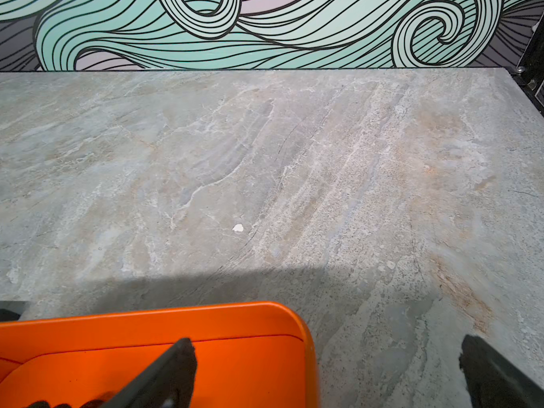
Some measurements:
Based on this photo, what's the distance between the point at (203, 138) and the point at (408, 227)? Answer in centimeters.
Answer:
22.7 cm
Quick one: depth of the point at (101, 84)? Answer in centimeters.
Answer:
41.7 cm
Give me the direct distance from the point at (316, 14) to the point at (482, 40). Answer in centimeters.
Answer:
24.1 cm
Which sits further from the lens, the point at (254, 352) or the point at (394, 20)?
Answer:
The point at (394, 20)
